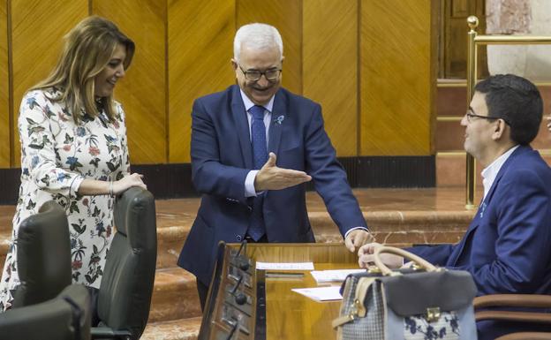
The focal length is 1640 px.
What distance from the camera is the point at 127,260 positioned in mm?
4889

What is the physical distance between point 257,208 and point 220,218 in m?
0.13

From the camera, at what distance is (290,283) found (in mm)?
4844

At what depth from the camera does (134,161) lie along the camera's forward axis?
10.4m

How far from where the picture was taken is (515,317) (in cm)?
438

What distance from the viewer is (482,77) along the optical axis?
15271mm

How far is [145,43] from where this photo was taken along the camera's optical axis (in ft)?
34.0

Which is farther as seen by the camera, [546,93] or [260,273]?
[546,93]

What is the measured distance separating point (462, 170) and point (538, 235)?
6.89 meters

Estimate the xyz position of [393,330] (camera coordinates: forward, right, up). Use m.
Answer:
(3.30, 0.24, -0.32)

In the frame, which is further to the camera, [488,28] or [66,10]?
[488,28]

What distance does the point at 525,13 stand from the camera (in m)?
11.6

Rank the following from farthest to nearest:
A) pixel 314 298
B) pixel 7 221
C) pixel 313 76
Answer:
1. pixel 313 76
2. pixel 7 221
3. pixel 314 298

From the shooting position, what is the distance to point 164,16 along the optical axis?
10440mm

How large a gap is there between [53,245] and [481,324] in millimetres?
1643

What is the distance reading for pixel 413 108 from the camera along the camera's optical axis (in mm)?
11210

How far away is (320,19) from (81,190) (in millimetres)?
5780

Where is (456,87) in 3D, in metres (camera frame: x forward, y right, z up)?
(12.32, 1.36, 0.62)

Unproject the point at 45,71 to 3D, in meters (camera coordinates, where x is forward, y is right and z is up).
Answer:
(10.01, -1.41, 0.60)

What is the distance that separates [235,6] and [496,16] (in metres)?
2.24

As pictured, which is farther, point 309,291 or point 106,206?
point 106,206

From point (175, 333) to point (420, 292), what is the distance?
4.64 m

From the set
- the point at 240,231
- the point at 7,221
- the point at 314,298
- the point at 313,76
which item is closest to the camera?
the point at 314,298
